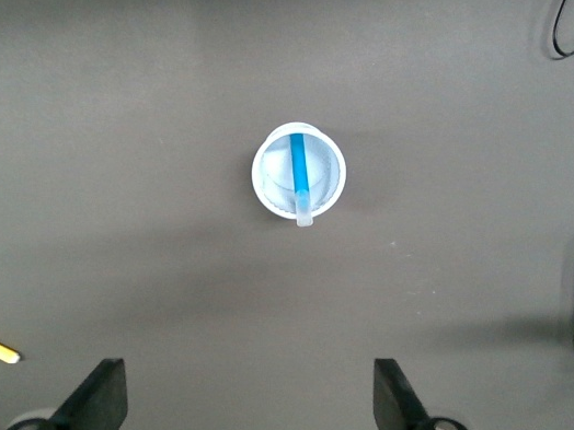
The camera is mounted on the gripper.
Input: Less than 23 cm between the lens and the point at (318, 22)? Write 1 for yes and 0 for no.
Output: 0
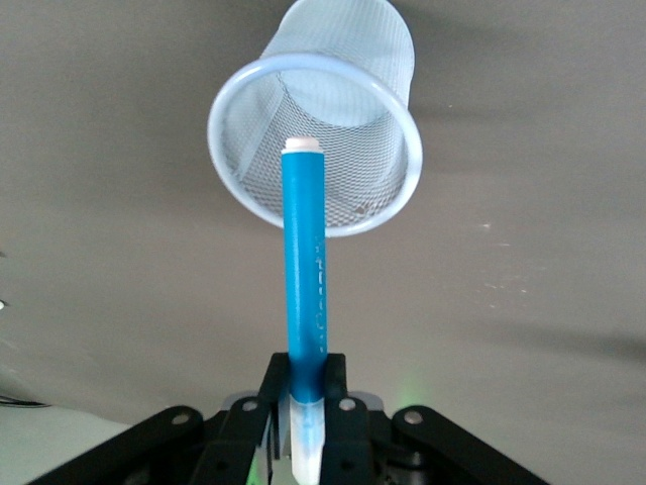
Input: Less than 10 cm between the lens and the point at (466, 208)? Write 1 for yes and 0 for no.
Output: 0
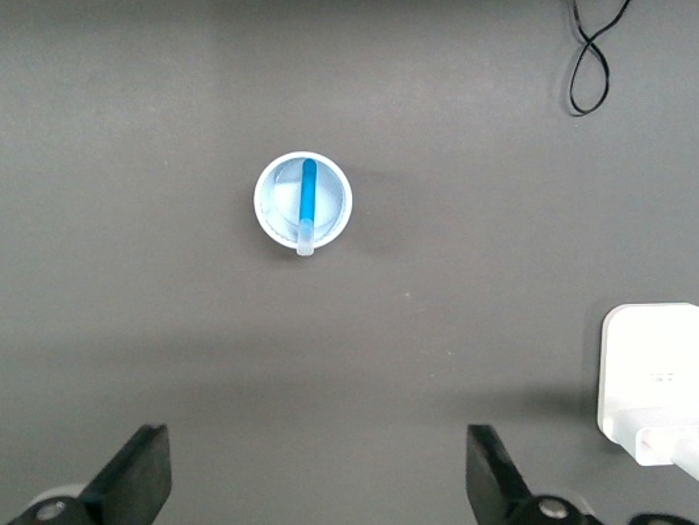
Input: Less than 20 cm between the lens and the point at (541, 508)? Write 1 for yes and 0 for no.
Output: 1
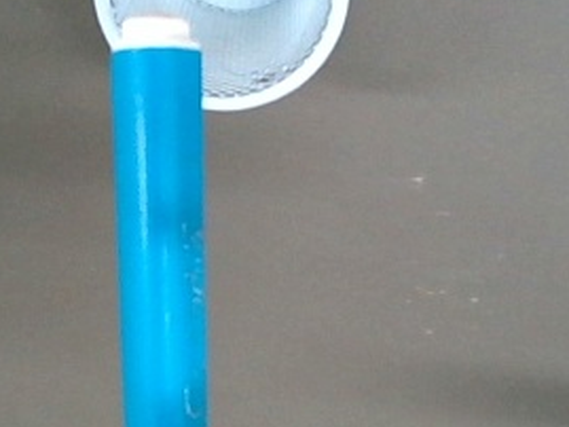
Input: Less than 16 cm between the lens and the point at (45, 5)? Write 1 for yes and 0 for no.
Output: 0
